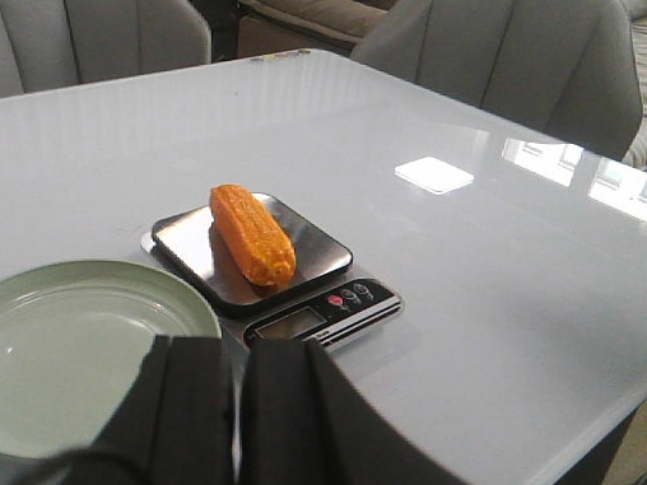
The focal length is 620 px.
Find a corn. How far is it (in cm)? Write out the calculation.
Pixel: (260, 247)
Opposite edges: (228, 247), (275, 222)
Apparent span = √((275 − 228)² + (247 − 222)²) = 53 px
Actual span ≈ 4.3 cm
Depth = focal length × actual span ÷ apparent span = 620 × 4.3 ÷ 53 = 50.3 cm
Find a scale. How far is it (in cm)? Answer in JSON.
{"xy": [331, 301], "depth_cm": 50.4}
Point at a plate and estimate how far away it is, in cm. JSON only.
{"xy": [31, 365], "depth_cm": 44.4}
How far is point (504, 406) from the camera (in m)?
0.455
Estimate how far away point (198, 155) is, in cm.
76.8
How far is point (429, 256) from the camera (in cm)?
61.4
